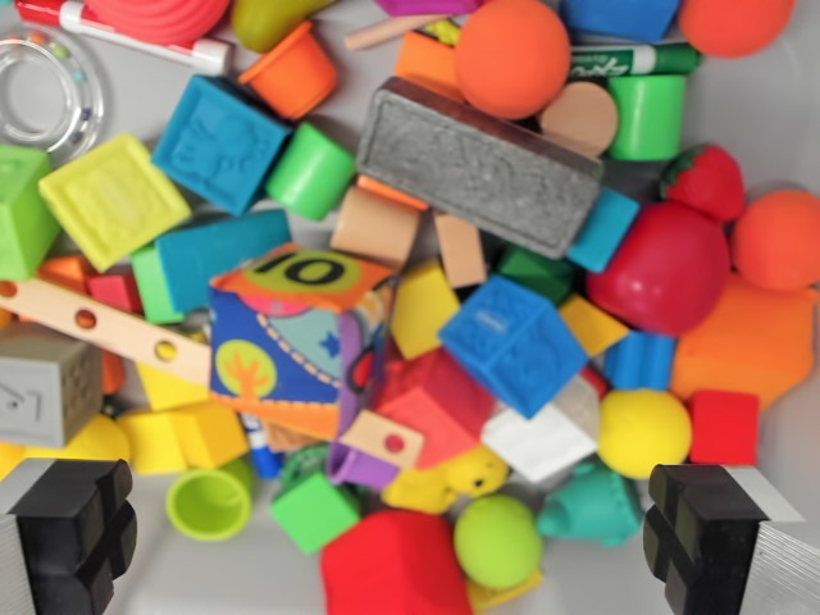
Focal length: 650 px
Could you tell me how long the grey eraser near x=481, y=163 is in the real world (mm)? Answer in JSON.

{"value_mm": 128}

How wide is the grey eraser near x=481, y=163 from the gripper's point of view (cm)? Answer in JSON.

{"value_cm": 6}

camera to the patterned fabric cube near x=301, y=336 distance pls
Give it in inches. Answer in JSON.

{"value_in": 13}

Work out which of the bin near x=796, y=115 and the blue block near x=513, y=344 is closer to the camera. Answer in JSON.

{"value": "blue block"}

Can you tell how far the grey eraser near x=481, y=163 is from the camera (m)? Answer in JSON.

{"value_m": 0.34}

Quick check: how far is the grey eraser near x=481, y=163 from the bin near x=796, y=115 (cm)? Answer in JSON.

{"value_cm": 22}

